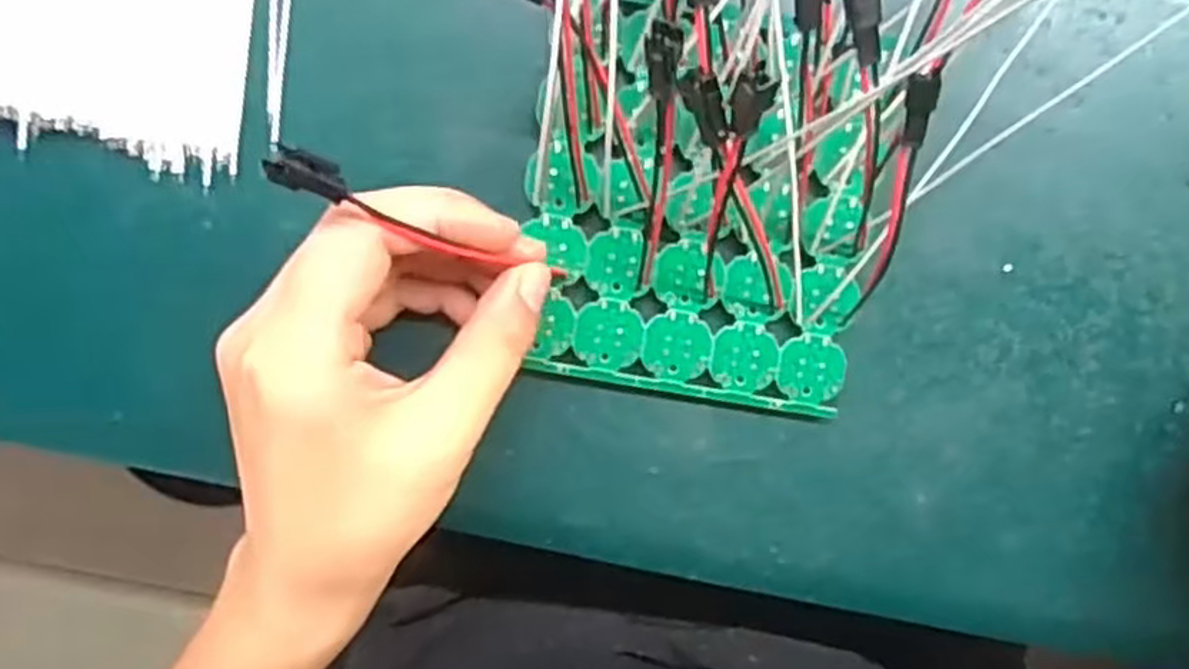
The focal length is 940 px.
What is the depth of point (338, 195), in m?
0.245
